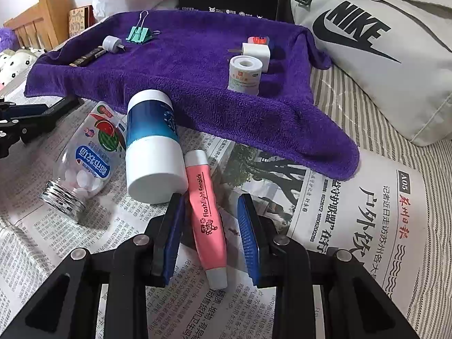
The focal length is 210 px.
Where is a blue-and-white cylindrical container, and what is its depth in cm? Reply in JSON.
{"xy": [154, 159], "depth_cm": 10.6}
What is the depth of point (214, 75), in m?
0.210
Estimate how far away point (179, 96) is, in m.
0.146
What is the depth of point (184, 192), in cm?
12.0
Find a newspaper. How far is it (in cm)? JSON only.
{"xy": [302, 205], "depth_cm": 12.2}
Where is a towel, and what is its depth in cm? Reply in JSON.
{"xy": [184, 63], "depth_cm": 22.7}
